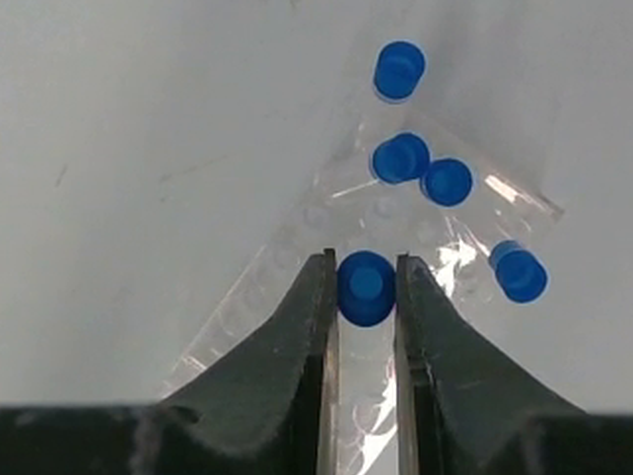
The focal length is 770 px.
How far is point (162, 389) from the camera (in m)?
0.294
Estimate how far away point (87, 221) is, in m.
0.292
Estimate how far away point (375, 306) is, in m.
0.144
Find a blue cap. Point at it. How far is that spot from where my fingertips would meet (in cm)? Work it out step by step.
Where the fingertips would meet: pixel (367, 270), depth ≈ 14.9 cm
Blue cap: pixel (367, 276), depth ≈ 14.5 cm
Ahead = object depth - fingertip depth = 14.5 - 14.9 = -0.4 cm
Right of the fingertips ≈ 0.0 cm
Down from the fingertips ≈ 0.1 cm
Straight-line distance = √(ahead² + right² + down²) = √((-0.4)² + 0.0² + 0.1²) = 0.4 cm
